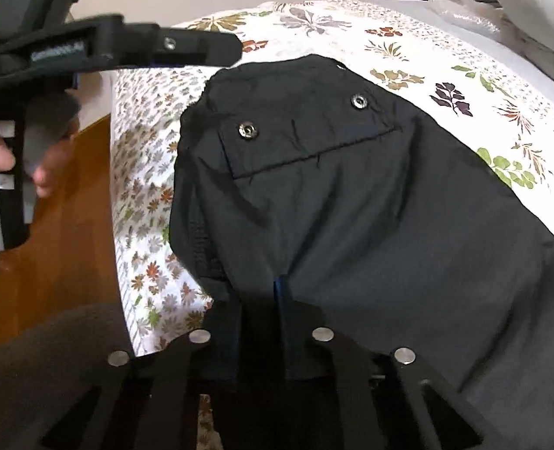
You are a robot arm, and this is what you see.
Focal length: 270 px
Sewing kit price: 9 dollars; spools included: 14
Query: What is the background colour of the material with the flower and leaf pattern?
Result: The patterned material has a white background.
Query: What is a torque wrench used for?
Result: A torque wrench is used to tighten a bolt or nut to a set amount of turning force.
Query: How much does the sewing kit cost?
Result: The sewing kit costs 9 dollars.
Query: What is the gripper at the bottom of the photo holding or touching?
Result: Dark fabric
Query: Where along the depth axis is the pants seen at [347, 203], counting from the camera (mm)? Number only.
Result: 140
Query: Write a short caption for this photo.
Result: A robot or hand-held gripper works on a dark garment laid over a flowery cloth.
